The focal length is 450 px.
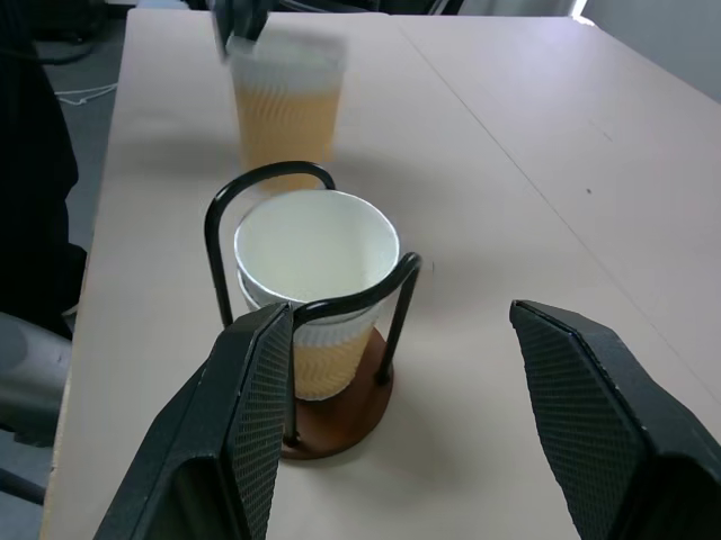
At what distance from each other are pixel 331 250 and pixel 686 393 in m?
0.259

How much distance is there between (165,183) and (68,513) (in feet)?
0.807

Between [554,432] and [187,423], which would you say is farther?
[554,432]

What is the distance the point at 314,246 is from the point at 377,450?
0.119 m

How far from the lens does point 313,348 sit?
0.193 meters

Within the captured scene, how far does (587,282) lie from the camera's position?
35.1 cm

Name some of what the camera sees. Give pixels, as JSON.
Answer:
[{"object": "wire cup holder", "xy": [352, 415]}]

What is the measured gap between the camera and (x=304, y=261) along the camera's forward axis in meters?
0.222

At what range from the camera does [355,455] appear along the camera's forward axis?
244mm

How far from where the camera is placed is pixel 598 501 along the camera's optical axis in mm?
69

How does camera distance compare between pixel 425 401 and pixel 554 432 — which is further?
pixel 425 401

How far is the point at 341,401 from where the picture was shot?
25.1 cm

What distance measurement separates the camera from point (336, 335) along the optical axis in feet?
0.612

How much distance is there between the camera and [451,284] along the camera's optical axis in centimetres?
33.2

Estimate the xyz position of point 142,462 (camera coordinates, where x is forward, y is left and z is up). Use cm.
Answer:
(6.0, 2.9, -2.6)

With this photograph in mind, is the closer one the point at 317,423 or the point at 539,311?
the point at 539,311

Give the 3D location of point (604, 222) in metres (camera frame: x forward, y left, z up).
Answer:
(0.405, -0.228, 0.045)

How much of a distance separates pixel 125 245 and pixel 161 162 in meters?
0.097
